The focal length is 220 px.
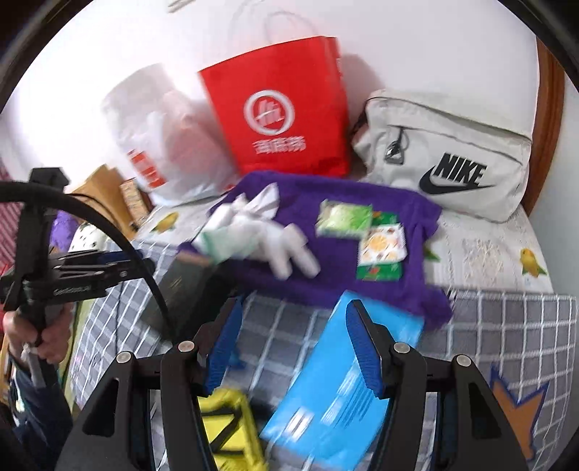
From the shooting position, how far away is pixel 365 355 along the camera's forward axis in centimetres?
8.4

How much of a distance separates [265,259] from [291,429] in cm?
20.6

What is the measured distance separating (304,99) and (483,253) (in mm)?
365

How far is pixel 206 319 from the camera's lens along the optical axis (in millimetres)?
259

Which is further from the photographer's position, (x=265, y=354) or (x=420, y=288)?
(x=265, y=354)

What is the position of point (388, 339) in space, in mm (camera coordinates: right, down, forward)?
(39, 38, 81)

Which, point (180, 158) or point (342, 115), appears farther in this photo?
point (180, 158)

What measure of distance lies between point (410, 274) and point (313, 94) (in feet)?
0.943

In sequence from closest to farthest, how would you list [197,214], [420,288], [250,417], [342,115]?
[250,417] < [420,288] < [342,115] < [197,214]

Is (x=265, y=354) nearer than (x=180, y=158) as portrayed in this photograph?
Yes

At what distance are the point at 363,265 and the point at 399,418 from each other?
0.245m

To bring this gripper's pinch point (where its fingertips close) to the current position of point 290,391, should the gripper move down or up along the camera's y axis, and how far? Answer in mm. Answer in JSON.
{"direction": "down", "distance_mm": 86}

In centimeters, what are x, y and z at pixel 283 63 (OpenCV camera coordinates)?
(-1.5, -27.1, 24.7)

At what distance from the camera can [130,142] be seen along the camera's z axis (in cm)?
31.9

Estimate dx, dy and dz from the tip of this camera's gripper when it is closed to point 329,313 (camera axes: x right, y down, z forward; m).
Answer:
(0.041, 0.043, 0.126)

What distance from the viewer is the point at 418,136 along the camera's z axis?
10.72 inches

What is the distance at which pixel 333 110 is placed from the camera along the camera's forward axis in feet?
0.971

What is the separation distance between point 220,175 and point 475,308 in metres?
0.509

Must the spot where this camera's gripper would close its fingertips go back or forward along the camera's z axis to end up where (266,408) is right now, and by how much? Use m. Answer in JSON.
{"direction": "forward", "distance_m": 0.064}

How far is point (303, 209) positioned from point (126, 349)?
39.2cm

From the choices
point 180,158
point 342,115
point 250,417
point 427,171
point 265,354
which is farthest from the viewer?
point 180,158

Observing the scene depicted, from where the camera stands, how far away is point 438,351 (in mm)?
189

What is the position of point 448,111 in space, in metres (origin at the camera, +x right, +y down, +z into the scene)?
(0.237, -0.208, 0.233)

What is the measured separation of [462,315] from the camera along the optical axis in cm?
20.2

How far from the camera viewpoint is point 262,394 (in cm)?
20.5

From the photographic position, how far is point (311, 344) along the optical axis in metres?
0.237

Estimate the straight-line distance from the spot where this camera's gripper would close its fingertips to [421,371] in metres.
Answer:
0.083
